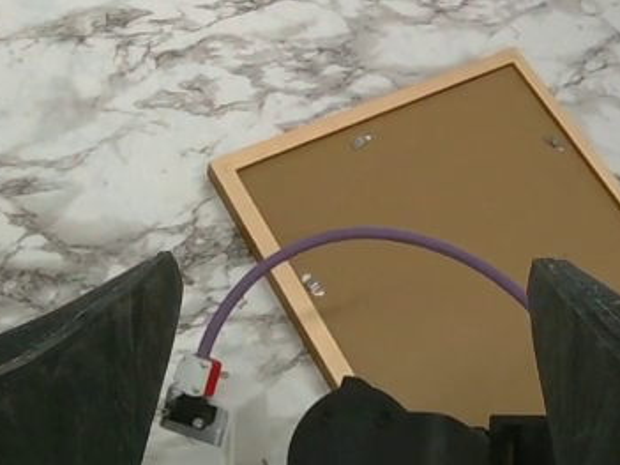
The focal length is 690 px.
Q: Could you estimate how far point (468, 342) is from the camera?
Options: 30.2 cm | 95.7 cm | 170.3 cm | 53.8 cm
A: 53.8 cm
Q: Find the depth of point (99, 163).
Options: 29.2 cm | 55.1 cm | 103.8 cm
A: 55.1 cm
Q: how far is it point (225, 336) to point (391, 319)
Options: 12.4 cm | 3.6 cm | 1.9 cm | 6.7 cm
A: 12.4 cm
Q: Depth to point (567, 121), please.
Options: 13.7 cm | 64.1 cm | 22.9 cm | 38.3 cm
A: 64.1 cm
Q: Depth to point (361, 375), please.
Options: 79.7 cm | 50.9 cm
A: 50.9 cm
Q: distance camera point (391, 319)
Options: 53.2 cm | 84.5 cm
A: 53.2 cm
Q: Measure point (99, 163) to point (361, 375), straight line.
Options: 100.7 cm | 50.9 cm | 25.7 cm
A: 25.7 cm
